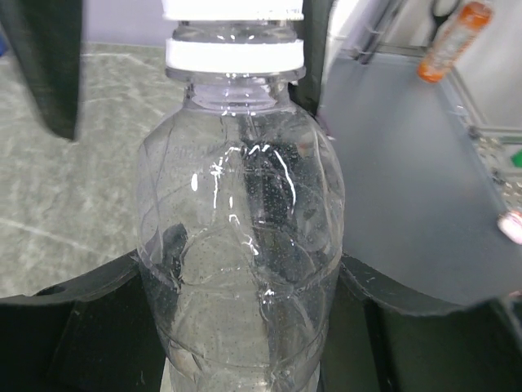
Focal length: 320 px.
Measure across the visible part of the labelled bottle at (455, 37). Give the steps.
Actual size ≈ 5.8 cm
Opposite edges: (446, 30), (466, 47)
Apparent size = √((466 - 446)² + (47 - 30)²) = 26 px
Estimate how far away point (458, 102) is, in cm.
77.8
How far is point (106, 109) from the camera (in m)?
0.571
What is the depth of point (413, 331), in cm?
4.8
